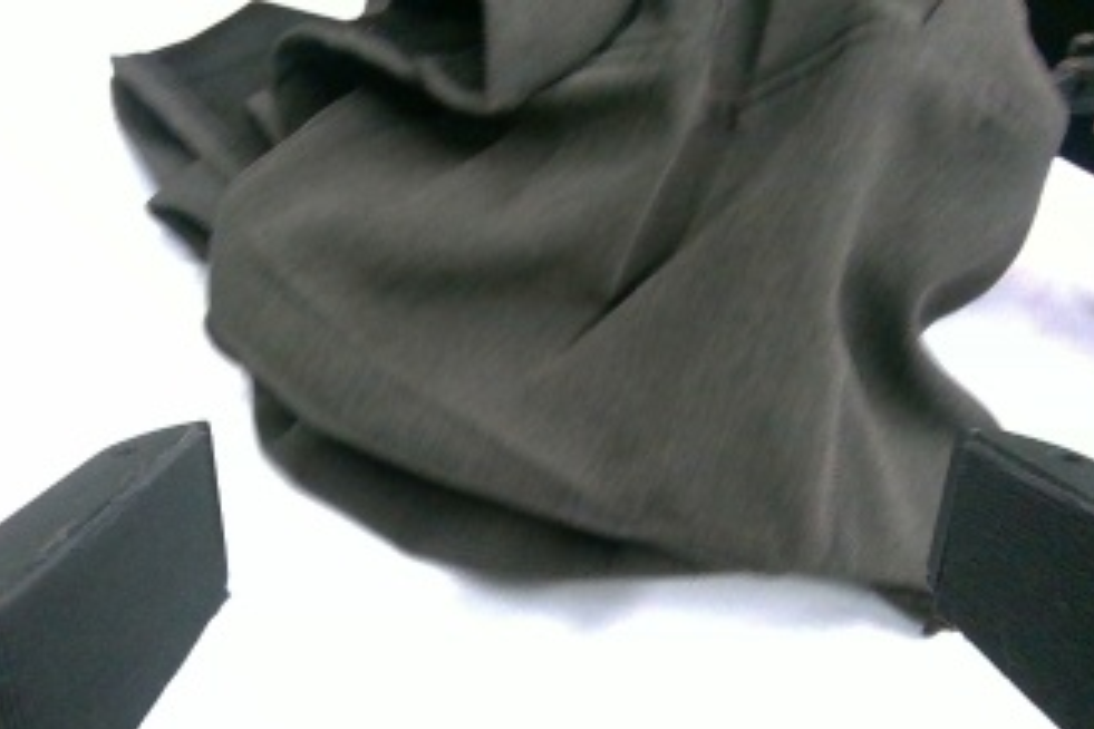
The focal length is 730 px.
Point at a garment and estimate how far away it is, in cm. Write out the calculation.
Pixel: (603, 225)
Opposite edges: (212, 294), (975, 294)
Apparent size = 975 - 212 = 763 px
Actual size: about 20.7 cm
Distance = focal length * actual size / apparent size = 730 * 20.7 / 763 = 19.8 cm
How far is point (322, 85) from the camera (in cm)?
22.0
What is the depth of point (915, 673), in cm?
24.2
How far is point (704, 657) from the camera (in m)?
0.228
